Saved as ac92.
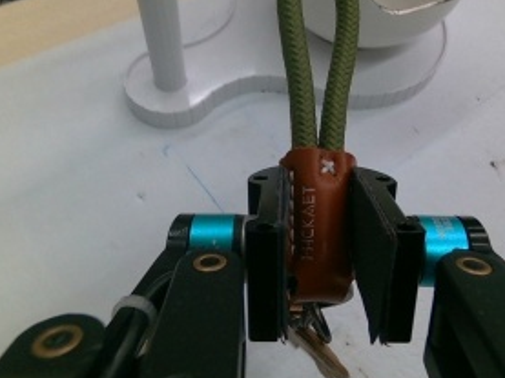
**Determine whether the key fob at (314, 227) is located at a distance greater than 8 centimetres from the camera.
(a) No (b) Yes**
(b)

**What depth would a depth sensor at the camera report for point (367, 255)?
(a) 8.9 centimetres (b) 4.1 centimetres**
(a)

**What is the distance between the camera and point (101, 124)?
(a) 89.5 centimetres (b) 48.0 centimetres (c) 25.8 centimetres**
(c)

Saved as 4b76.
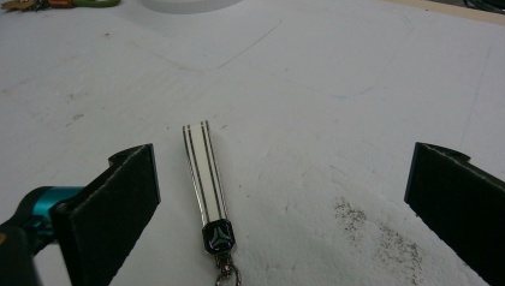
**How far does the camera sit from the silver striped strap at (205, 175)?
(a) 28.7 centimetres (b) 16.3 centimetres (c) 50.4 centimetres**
(b)

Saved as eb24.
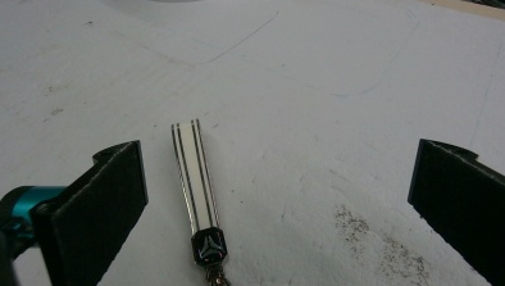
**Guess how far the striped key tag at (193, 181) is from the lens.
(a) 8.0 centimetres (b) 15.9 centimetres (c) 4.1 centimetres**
(b)

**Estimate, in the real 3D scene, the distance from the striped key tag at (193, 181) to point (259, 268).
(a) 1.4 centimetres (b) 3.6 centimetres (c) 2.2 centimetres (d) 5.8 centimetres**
(d)

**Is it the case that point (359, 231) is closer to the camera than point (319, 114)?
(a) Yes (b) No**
(a)

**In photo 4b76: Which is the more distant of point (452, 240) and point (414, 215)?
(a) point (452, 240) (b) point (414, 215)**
(b)

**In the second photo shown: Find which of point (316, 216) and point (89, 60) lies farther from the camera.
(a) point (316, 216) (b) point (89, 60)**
(b)

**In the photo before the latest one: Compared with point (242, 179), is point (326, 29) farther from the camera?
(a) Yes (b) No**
(a)

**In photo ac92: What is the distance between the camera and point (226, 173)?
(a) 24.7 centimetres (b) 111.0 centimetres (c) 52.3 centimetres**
(a)

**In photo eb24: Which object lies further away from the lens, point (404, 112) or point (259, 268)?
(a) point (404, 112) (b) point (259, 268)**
(a)

